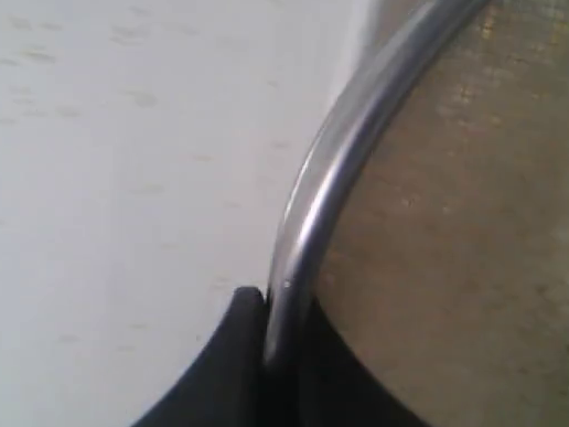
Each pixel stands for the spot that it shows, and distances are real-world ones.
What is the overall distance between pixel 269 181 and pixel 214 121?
0.090 ft

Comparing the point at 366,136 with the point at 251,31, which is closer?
the point at 366,136

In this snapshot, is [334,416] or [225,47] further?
[225,47]

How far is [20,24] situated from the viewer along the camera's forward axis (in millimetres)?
162

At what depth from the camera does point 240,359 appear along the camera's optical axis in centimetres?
8.7

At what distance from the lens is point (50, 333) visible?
0.595ft

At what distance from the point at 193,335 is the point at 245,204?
0.162 ft

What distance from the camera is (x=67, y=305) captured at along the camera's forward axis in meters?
0.181

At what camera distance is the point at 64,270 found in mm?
178

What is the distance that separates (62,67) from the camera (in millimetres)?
166

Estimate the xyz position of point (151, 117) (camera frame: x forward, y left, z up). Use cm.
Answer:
(17.4, 4.3, 3.1)

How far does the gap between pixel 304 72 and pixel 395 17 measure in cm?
3.4

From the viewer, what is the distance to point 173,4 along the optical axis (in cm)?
16.9

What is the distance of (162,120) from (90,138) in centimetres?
2.3

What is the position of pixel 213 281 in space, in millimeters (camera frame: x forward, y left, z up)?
(189, 25, -24)

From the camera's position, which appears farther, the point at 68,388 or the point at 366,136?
the point at 68,388

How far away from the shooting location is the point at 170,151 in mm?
177

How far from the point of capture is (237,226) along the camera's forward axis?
18.6cm

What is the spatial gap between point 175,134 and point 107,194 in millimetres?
30

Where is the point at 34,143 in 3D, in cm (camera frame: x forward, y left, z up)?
(16.9, 7.9, 2.2)
